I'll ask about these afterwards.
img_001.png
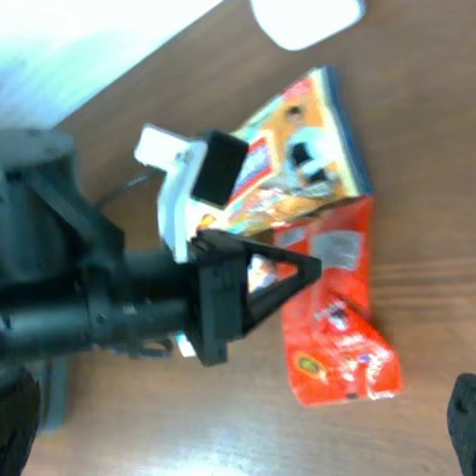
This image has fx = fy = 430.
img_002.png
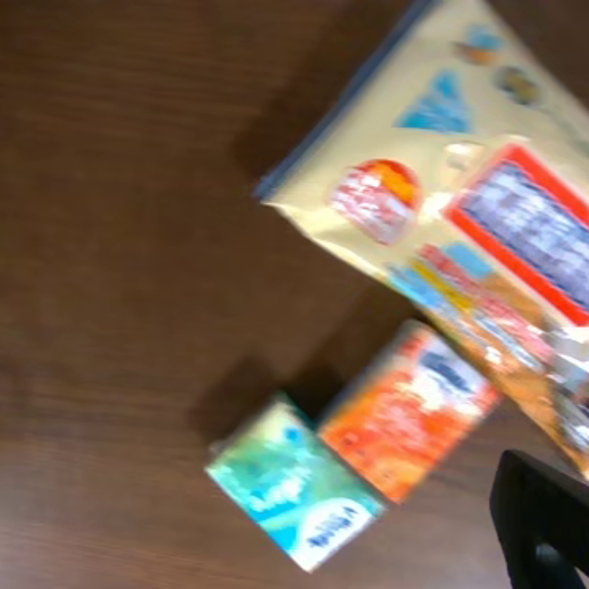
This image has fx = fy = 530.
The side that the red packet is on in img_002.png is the right.
